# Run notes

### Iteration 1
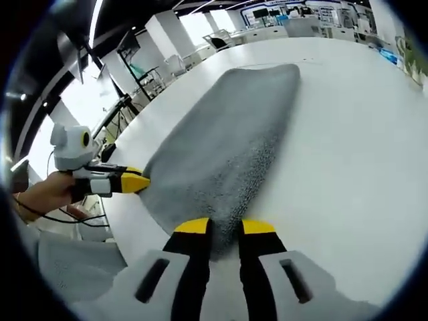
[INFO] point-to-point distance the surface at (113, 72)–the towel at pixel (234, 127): 513.1 cm
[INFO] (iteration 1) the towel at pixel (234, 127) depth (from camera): 17.8 cm
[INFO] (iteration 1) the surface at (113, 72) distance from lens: 290.9 cm

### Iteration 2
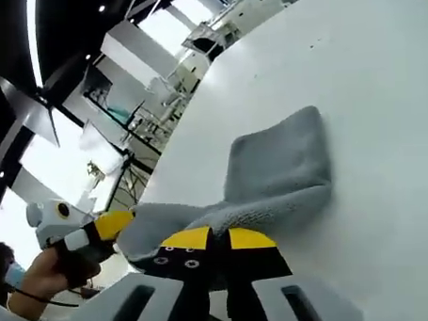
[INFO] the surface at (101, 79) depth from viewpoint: 160.6 cm
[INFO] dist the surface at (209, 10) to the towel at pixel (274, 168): 733.6 cm
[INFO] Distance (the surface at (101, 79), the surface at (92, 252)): 192.6 cm
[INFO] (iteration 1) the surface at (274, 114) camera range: 16.5 cm
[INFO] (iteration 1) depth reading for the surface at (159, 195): 16.5 cm
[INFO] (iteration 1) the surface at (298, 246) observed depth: 8.6 cm
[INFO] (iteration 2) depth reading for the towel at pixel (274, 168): 29.2 cm
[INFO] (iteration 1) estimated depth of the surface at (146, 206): 17.2 cm
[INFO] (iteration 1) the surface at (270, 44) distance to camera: 52.5 cm
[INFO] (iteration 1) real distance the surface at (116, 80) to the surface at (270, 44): 478.0 cm
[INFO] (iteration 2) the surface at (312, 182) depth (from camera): 22.9 cm
